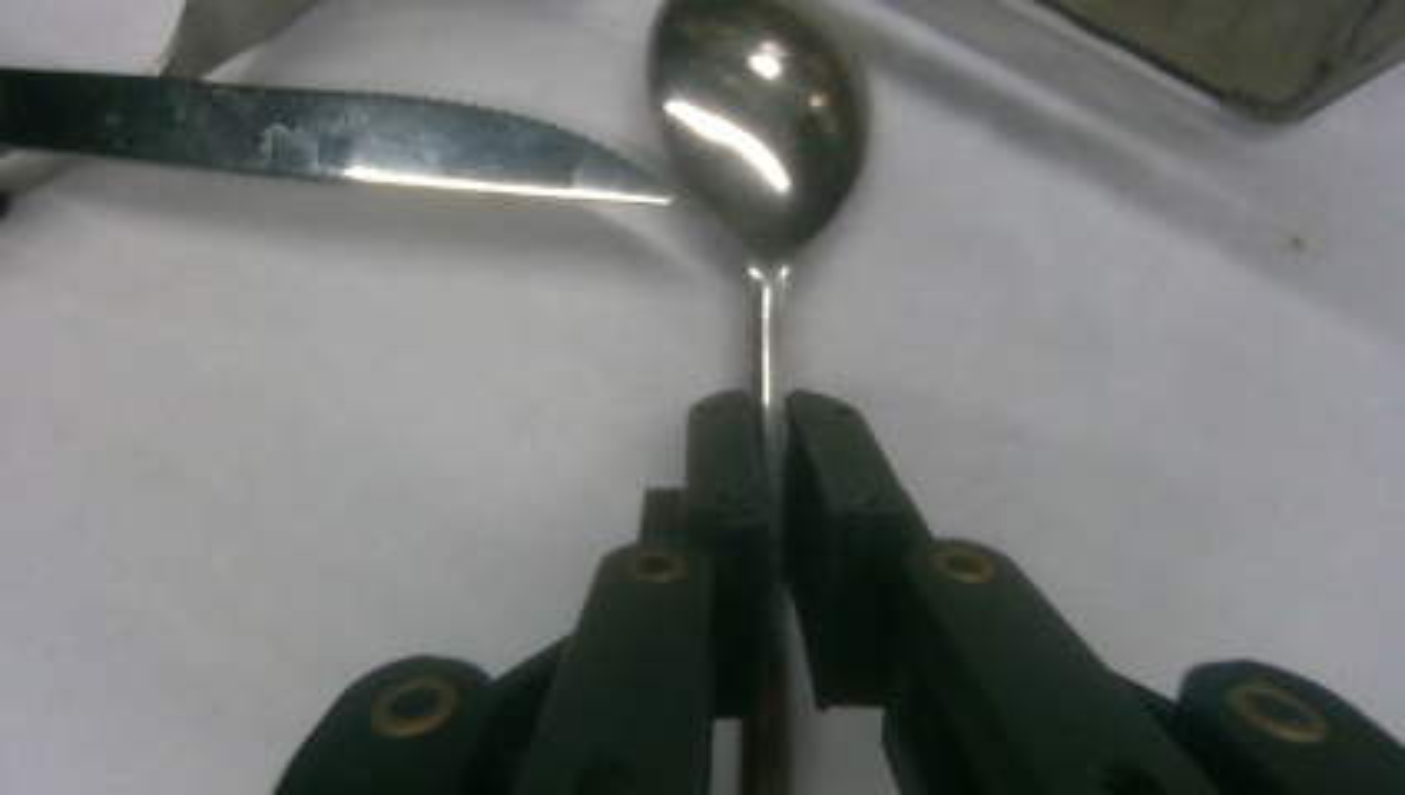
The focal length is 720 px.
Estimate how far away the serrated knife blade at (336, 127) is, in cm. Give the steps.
Actual size ≈ 1.3 cm
Opposite edges: (332, 182), (339, 92)
Size in the image = √((339 − 332)² + (182 − 92)²) = 90 px
Distance from the camera = focal length × actual size ÷ size in the image = 720 × 1.3 ÷ 90 = 10.4 cm
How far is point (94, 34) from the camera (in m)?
0.123
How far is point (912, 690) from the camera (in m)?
0.063
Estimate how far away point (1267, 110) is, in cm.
11.8
